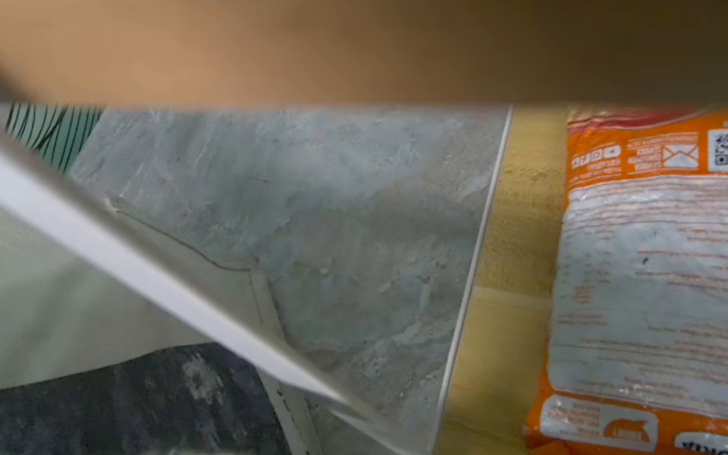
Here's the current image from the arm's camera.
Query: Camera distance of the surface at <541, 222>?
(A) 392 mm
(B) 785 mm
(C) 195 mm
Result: C
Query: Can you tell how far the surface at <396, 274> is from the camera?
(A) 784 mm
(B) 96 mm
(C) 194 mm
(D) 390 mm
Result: D
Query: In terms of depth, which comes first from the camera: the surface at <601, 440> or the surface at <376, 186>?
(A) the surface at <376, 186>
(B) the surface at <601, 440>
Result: B
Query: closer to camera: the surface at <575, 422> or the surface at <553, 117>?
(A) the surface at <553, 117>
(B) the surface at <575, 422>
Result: B
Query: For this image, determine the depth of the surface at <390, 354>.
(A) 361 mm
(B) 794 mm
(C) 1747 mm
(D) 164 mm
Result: A
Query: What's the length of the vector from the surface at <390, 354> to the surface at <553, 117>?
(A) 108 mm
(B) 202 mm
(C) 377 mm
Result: B
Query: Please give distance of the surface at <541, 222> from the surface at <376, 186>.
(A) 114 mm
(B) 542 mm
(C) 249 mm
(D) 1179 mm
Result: C
